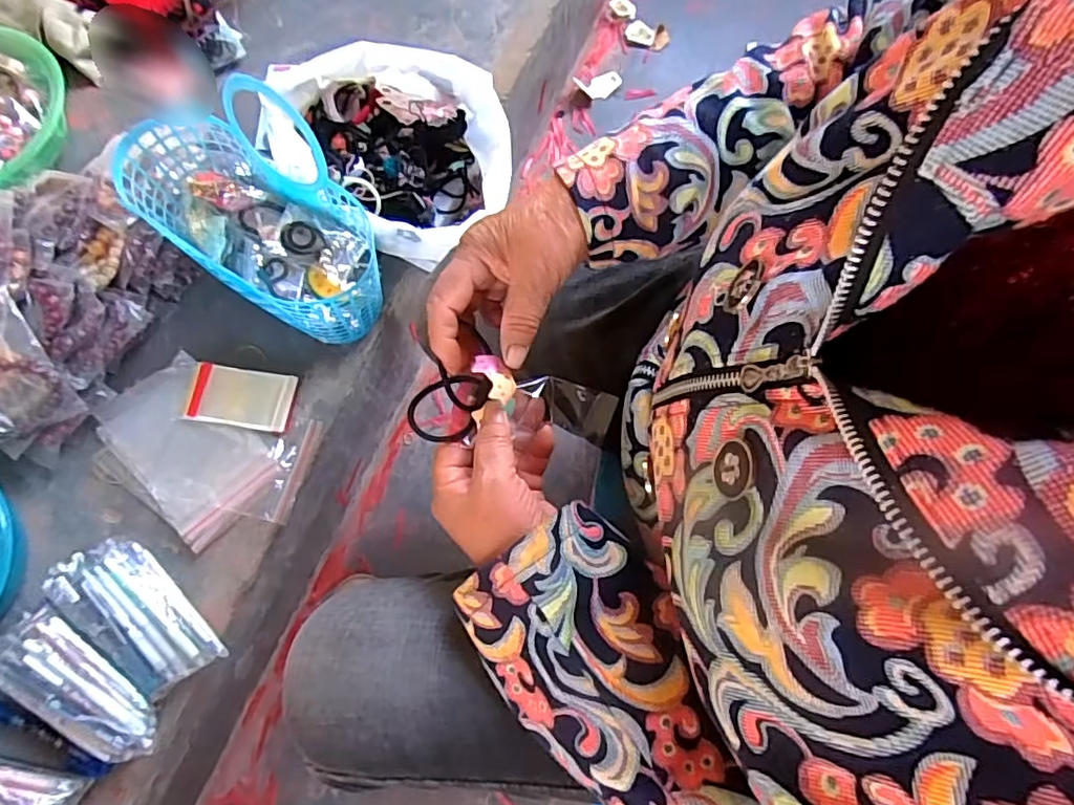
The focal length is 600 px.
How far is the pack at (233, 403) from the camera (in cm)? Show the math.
Edges: (189, 389), (292, 406)
True size ≈ 11.8 cm
Apparent size = √((292 - 189)² + (406 - 389)²) = 104 px
Distance = focal length × true size / apparent size = 600 × 11.8 / 104 = 68.1 cm
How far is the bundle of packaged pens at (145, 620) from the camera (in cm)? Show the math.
Edges: (77, 551), (181, 681)
True size ≈ 16.6 cm
Apparent size = √((181 - 77)² + (681 - 551)²) = 166 px
Distance = focal length × true size / apparent size = 600 × 16.6 / 166 = 60.0 cm
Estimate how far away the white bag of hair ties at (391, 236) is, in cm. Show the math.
Edges: (289, 64), (429, 271)
True size ≈ 29.4 cm
Apparent size = √((429 - 289)² + (271 - 64)²) = 250 px
Distance = focal length × true size / apparent size = 600 × 29.4 / 250 = 70.6 cm
